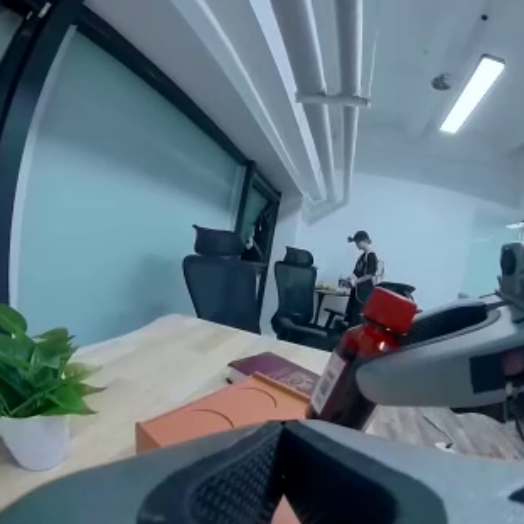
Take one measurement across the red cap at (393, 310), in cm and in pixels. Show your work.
Physical size ≈ 3.0 cm
Endpoints: (368, 298), (412, 320)
Size in pixels = √((412 - 368)² + (320 - 298)²) = 49 px
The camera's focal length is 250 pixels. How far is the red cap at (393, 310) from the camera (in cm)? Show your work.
Distance from the camera = focal length × physical size / size in pixels = 250 × 3.0 / 49 = 15.3 cm
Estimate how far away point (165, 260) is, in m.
1.37
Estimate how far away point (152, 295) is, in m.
1.32
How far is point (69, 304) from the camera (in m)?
0.84
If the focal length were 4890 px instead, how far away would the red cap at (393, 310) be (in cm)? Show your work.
Distance from the camera = focal length × physical size / size in pixels = 4890 × 3.0 / 49 = 299.4 cm
